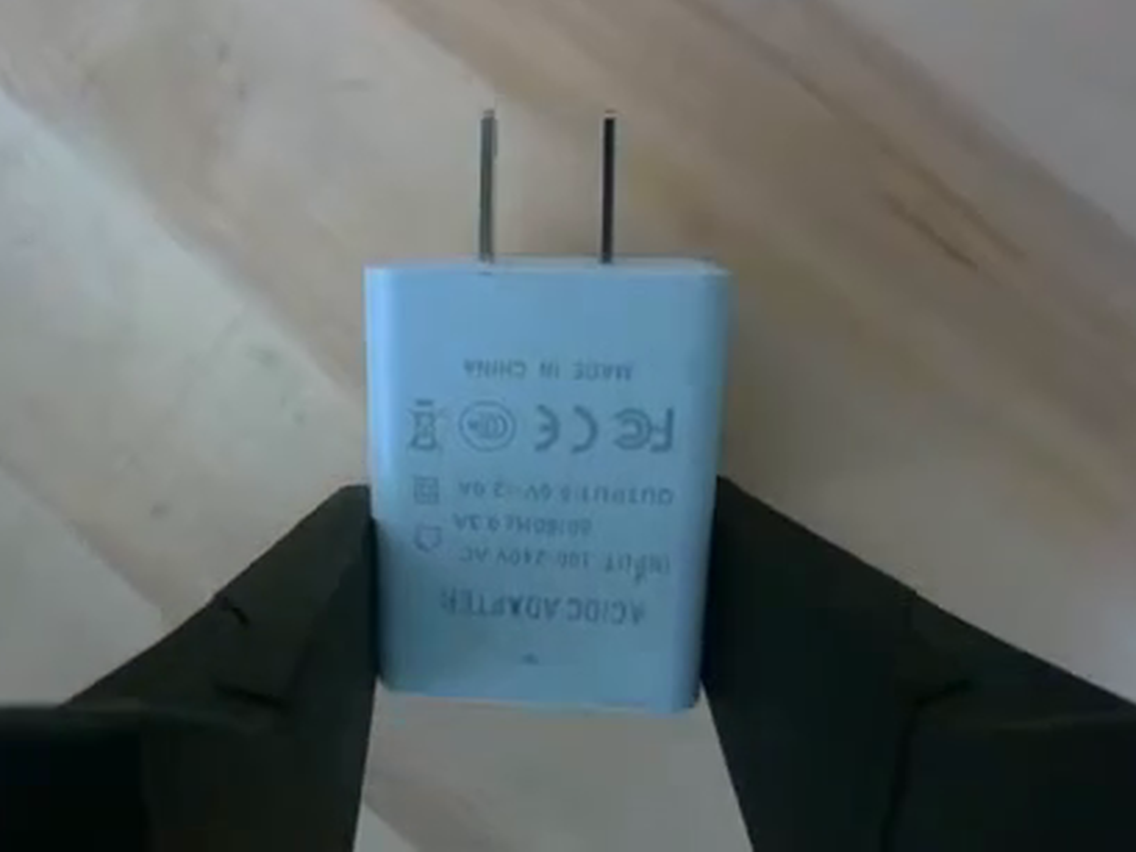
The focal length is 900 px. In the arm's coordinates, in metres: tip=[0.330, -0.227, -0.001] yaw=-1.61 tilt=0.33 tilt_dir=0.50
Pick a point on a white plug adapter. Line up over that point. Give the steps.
White plug adapter: at (545, 356)
Going straight down, the gripper lands at: (541, 517)
Offset right in the picture ≈ 0.002 m
Offset up in the picture ≈ 0.021 m
Picture right, in the arm's axes = (cos(yaw), sin(yaw)) = (cos(-1.61), sin(-1.61)) = (-0.039, -0.999)
Picture up, in the arm's axes = (-sin(yaw), cos(yaw)) = (0.999, -0.039)
Move = offset right × picture right + offset up × picture up = 0.002 × (-0.039, -0.999) + 0.021 × (0.999, -0.039) = (0.021, -0.003) m
Goal = tip + move = (0.330, -0.227) + (0.021, -0.003) = (0.351, -0.230) m
Length of the move = √(0.021² + (-0.003)²) = 0.021 m
Lined up to begin with (within 0.02 m)? 0.021 ≥ 0.02, so no
